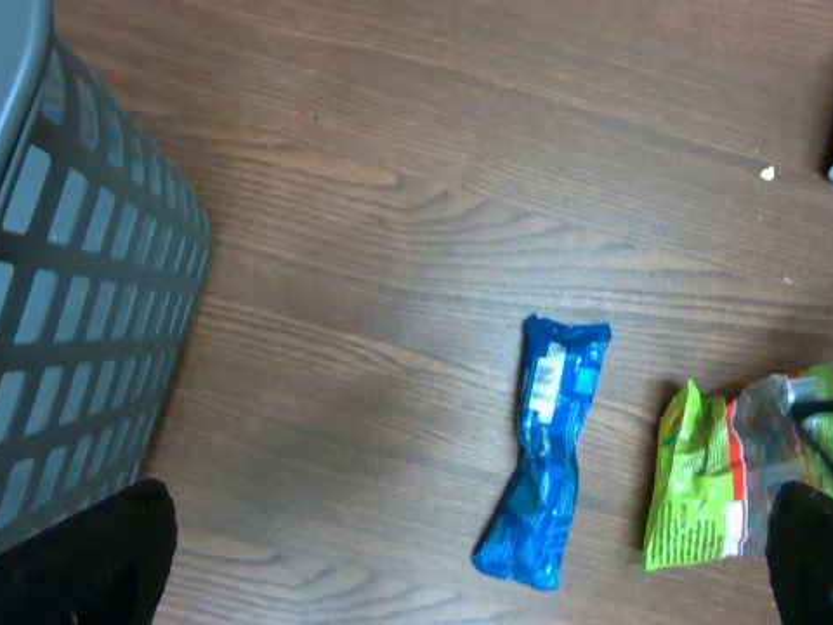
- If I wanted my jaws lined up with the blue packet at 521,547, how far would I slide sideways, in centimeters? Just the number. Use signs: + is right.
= 3.9
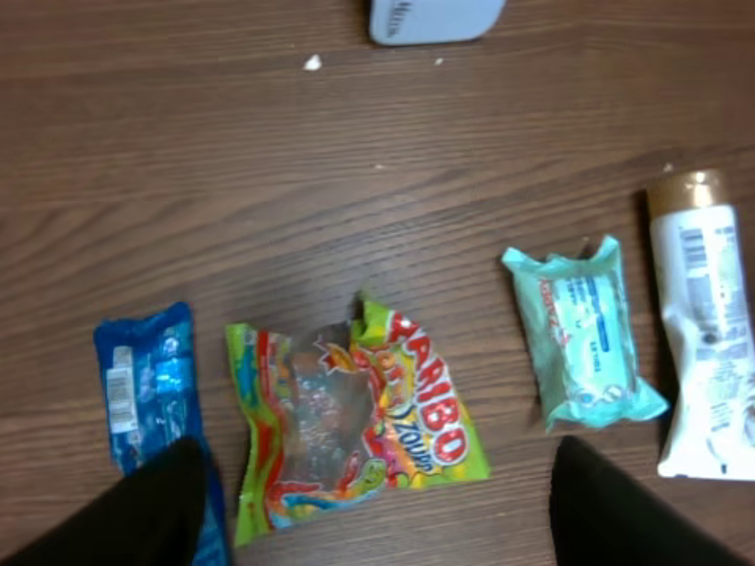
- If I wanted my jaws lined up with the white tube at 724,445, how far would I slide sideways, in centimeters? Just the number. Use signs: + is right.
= 23.4
